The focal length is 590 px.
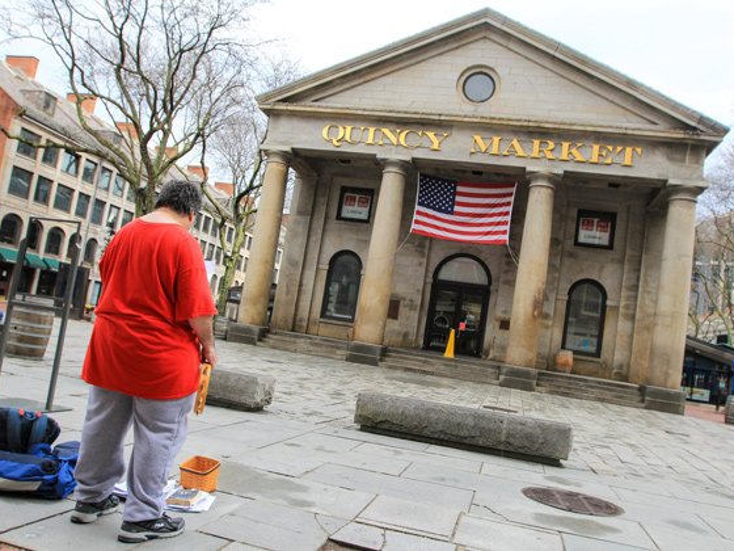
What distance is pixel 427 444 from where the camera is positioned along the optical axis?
768 cm

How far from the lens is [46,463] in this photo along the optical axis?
3.77 m

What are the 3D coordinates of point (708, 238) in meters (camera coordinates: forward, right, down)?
(38.73, 22.52, -2.46)

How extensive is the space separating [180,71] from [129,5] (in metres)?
3.99

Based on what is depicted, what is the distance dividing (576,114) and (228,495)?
20.1m

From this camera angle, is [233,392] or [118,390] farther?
[233,392]

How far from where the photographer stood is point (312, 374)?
49.2 ft

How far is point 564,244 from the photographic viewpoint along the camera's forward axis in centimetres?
2307

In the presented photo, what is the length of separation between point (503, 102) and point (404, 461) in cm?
1794

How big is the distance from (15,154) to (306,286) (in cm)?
2905

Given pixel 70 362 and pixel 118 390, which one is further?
pixel 70 362

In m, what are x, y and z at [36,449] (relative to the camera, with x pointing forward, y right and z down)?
(3.91, -2.15, 1.13)

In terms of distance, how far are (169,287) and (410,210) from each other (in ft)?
69.9

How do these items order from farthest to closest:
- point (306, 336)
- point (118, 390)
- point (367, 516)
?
point (306, 336) > point (367, 516) > point (118, 390)

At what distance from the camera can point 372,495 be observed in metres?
4.74

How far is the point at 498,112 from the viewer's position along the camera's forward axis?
21.5 meters

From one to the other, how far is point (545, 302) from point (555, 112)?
7.07m

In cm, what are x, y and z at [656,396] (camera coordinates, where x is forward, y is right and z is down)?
(1844, 906, 380)

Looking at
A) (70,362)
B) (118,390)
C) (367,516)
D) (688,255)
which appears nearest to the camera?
(118,390)

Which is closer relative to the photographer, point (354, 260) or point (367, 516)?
point (367, 516)

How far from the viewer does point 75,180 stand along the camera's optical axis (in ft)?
158

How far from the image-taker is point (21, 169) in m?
42.8

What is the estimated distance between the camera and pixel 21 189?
141ft
